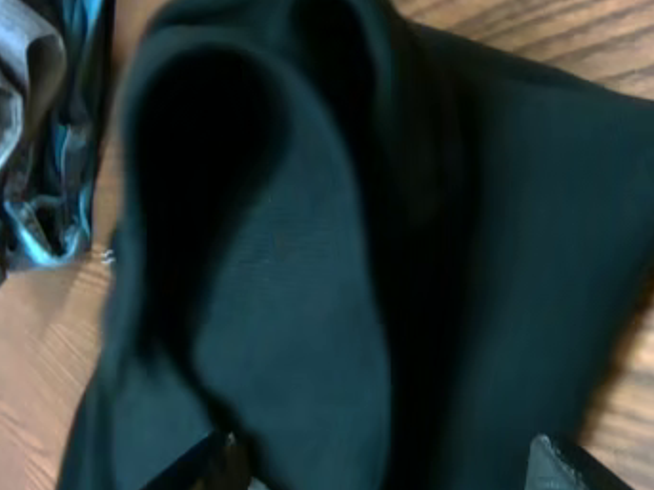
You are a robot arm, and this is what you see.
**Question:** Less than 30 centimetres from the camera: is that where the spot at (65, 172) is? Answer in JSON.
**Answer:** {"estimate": false}

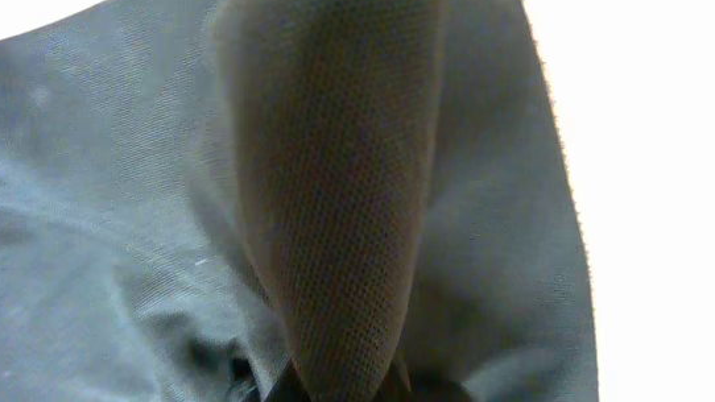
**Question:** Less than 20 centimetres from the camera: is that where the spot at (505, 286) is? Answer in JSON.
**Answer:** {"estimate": true}

